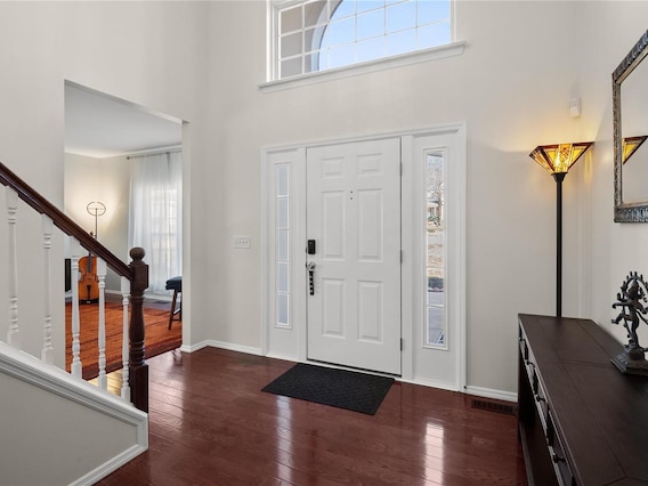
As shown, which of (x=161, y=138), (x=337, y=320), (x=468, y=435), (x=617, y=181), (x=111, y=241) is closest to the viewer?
(x=617, y=181)

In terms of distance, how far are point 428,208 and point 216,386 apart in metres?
2.19

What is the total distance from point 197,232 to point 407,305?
2.18 meters

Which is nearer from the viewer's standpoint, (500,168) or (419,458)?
(419,458)

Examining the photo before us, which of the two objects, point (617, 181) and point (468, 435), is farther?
point (468, 435)

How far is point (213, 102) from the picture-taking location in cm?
371

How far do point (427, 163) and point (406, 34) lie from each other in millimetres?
1117

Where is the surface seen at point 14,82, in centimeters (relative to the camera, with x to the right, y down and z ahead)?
(-194, -100, 228)

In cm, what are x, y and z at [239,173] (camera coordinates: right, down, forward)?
(-84, -69, 359)

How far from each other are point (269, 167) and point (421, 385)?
233cm

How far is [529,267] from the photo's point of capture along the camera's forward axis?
2.52m

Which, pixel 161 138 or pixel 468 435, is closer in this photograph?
pixel 468 435

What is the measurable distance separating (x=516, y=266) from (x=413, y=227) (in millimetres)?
787

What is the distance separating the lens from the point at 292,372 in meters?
3.10

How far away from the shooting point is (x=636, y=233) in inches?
60.2

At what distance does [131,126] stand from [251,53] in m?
2.34

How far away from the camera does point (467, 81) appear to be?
2.67 metres

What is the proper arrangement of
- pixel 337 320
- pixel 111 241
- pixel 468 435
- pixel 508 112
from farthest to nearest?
pixel 111 241 > pixel 337 320 > pixel 508 112 > pixel 468 435

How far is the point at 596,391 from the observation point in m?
1.14

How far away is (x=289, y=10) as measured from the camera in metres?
3.50

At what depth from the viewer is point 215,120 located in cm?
370

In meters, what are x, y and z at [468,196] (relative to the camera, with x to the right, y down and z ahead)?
(1.08, -0.35, 2.67)

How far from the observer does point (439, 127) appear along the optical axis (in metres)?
2.75
